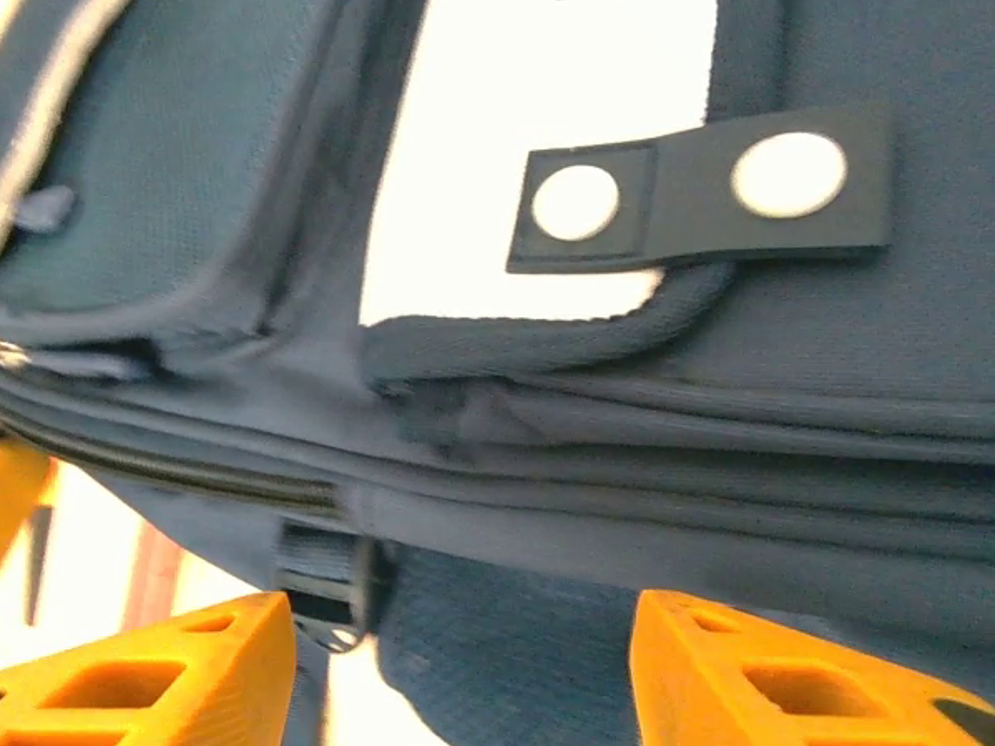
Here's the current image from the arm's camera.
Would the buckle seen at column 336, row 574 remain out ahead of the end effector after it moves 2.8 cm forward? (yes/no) yes
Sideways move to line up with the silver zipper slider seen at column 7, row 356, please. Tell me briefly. Estimate: 12.3 cm left.
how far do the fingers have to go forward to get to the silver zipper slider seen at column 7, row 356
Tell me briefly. 8.9 cm ahead.
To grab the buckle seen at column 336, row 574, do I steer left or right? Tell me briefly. Easy: left.
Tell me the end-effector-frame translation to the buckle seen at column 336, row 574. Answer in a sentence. Go 3.5 cm left, 5.2 cm down and 6.6 cm forward.
